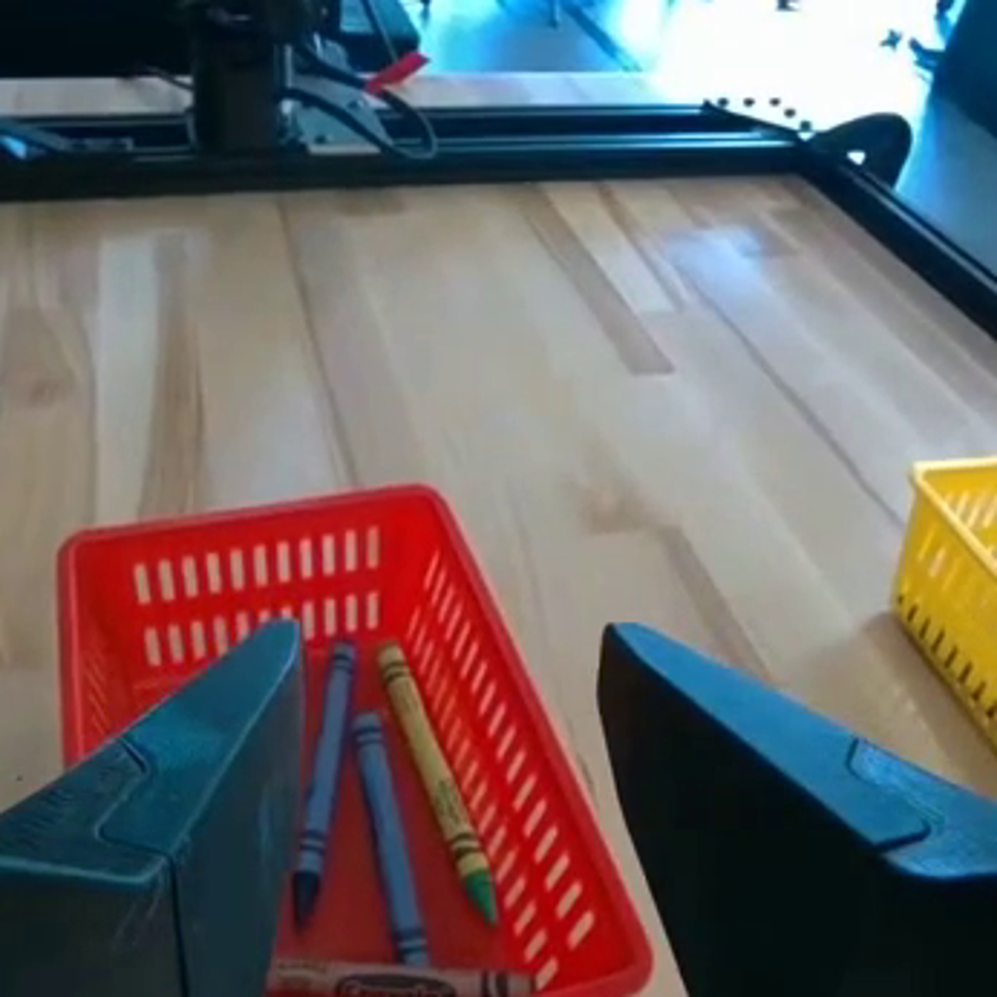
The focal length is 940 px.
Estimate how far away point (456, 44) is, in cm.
327.2
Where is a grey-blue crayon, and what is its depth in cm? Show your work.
Position in the image: (370, 730)
Endpoints: (363, 712), (413, 964)
Size in the image = sqrt((413 - 363)^2 + (964 - 712)^2) = 257 px
Real size: about 7.2 cm
Depth = focal length * real size / size in the image = 940 * 7.2 / 257 = 26.3 cm
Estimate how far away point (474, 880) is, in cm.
24.7
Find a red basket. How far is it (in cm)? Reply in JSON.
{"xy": [350, 563], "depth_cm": 29.2}
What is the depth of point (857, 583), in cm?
34.7
